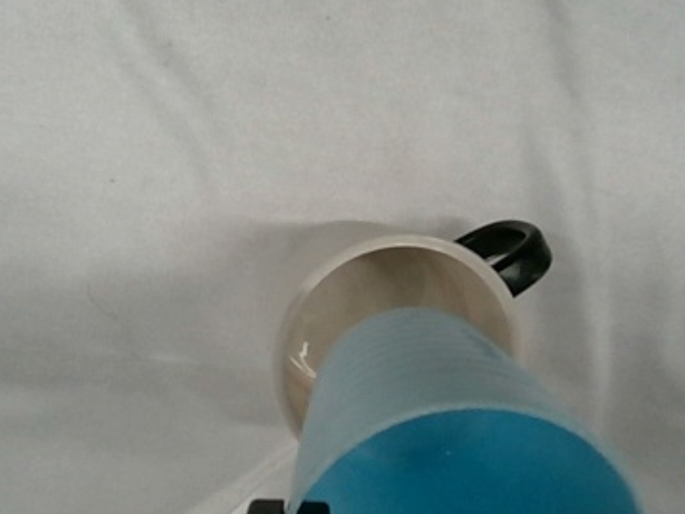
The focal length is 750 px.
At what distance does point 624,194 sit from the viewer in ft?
1.213

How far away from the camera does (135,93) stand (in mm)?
323

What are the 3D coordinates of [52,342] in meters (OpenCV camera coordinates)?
(-0.131, 0.039, 0.333)

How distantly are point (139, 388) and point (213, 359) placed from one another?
1.45 inches

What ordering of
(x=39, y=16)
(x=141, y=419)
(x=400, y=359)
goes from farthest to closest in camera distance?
(x=141, y=419) → (x=39, y=16) → (x=400, y=359)

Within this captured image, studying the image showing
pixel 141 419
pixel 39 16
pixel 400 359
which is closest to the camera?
pixel 400 359

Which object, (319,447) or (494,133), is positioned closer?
(319,447)

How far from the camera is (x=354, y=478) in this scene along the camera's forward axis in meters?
0.221

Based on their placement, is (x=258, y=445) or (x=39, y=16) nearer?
(x=39, y=16)

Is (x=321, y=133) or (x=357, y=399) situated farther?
(x=321, y=133)

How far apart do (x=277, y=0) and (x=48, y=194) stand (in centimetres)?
13.1

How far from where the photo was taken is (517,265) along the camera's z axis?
0.288m

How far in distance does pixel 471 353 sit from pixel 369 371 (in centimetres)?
2.4

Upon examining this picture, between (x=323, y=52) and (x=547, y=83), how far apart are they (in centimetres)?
10.8

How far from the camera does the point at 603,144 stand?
1.195 feet

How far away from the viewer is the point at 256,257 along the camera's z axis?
34.3 cm

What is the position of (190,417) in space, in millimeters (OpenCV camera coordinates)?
(-72, 76, 349)

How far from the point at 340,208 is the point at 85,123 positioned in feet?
0.388

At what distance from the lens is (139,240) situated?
333 millimetres

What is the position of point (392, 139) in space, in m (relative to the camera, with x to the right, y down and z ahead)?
(0.023, -0.054, 0.346)

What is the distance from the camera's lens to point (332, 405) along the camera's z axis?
16.4cm

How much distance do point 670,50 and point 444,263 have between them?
0.182 meters

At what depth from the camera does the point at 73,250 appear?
0.328 meters
